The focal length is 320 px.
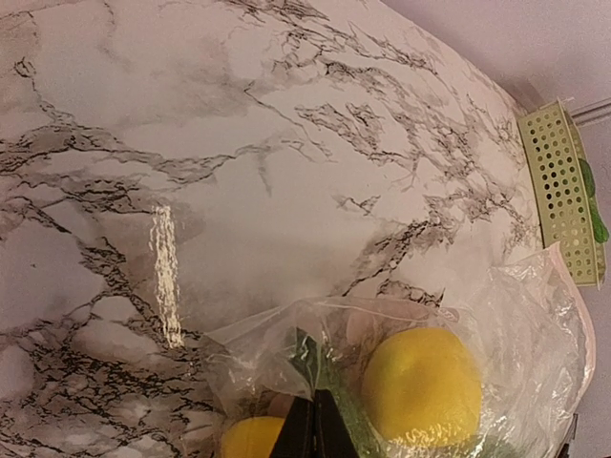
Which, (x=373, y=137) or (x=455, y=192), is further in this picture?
(x=455, y=192)

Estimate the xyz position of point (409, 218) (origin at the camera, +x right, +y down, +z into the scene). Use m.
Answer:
(0.067, -0.012, 0.213)

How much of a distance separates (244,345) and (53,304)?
0.269 feet

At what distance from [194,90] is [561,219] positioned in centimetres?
48.3

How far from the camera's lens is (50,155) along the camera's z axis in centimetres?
9.9

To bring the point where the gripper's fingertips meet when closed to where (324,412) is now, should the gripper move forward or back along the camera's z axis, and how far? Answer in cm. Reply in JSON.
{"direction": "back", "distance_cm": 1.7}

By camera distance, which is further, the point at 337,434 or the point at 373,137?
the point at 373,137

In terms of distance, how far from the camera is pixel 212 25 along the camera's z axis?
15.1 centimetres

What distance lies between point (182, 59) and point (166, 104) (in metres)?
0.029

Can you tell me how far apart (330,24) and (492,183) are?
0.761 ft

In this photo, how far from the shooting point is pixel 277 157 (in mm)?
161

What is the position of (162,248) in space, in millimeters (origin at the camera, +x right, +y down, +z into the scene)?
(-61, 5, 123)

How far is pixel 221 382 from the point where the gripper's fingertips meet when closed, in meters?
0.052

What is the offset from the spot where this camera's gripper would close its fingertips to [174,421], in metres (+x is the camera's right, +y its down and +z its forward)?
(-0.059, 0.025, 0.018)

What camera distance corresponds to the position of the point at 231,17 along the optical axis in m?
0.159

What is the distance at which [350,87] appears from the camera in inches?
7.99

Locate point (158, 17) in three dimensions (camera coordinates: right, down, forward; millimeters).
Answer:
(-83, -117, 132)

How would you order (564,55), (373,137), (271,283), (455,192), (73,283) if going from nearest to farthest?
1. (73,283)
2. (271,283)
3. (373,137)
4. (455,192)
5. (564,55)

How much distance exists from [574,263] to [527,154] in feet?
0.596

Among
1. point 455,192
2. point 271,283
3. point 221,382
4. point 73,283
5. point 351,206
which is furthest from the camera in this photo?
point 455,192

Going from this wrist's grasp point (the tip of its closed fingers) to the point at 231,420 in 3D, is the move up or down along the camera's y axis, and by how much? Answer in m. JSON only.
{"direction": "down", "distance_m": 0.029}

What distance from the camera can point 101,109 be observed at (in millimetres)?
114

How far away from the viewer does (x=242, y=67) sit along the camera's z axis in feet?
0.518

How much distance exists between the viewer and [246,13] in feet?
0.541

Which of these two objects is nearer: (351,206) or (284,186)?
(284,186)

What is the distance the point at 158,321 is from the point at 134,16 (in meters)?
0.153

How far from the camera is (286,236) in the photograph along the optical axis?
0.515 ft
